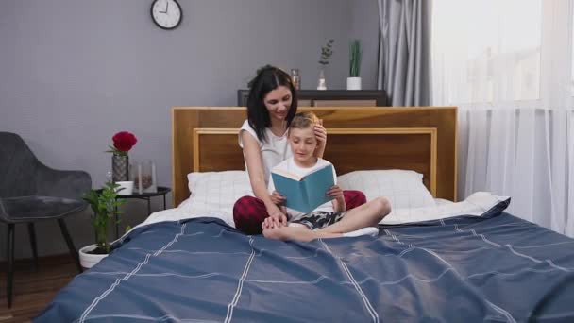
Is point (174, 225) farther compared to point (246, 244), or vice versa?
point (174, 225)

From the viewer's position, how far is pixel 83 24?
294 cm

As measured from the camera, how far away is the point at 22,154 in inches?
107

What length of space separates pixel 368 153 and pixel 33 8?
2.08 meters

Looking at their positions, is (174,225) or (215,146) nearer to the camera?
(174,225)

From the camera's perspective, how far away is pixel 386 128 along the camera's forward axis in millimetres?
2521

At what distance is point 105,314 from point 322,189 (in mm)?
937

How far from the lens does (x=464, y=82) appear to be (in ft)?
7.97

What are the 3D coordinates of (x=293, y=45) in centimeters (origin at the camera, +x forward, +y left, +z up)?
(345, -4, 82)

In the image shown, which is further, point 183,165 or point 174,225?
point 183,165

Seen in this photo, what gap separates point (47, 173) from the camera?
273 cm

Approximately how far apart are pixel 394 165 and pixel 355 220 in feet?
3.15

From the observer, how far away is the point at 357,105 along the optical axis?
293 cm

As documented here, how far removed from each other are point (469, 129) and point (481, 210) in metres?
0.70

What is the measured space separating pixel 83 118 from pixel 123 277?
2.08m

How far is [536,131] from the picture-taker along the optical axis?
2004 millimetres

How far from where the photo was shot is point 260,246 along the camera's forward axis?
146 centimetres

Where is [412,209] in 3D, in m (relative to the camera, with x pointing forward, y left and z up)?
(2.07, -0.53, -0.20)

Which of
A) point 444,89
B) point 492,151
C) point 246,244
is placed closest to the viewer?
point 246,244

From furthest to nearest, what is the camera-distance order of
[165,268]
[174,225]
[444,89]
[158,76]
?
[158,76], [444,89], [174,225], [165,268]

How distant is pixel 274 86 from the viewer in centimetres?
199

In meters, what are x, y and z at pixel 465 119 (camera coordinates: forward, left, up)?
(2.49, -0.91, 0.21)

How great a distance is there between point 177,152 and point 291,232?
3.85 feet
